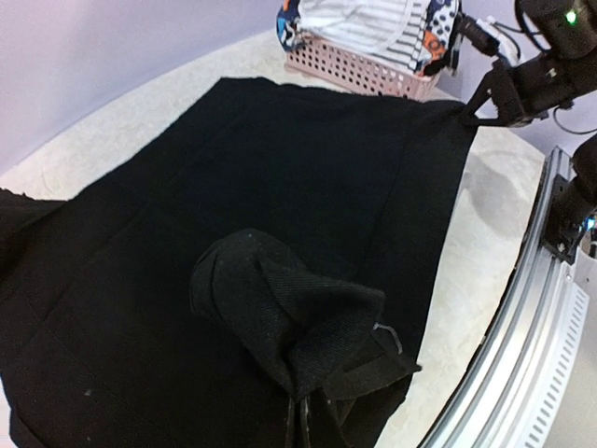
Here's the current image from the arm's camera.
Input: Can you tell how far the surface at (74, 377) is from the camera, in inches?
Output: 9.3 inches
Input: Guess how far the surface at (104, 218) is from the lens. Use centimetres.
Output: 35.3 centimetres
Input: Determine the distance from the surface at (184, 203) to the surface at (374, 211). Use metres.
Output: 0.232 metres
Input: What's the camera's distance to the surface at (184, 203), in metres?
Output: 0.372 metres
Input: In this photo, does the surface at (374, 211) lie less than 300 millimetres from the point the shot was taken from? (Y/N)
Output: N
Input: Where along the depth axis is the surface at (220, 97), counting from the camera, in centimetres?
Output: 51.1 centimetres
